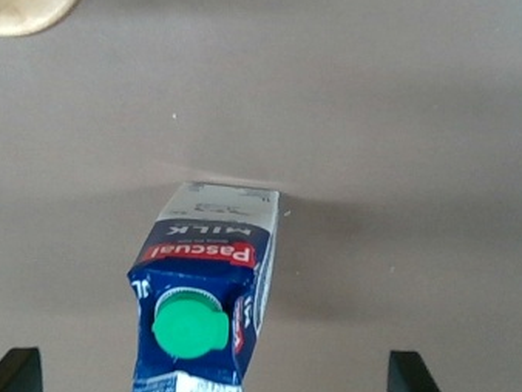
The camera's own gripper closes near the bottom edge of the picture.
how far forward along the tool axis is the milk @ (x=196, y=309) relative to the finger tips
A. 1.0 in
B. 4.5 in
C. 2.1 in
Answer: B
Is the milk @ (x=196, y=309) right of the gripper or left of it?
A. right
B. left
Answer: B
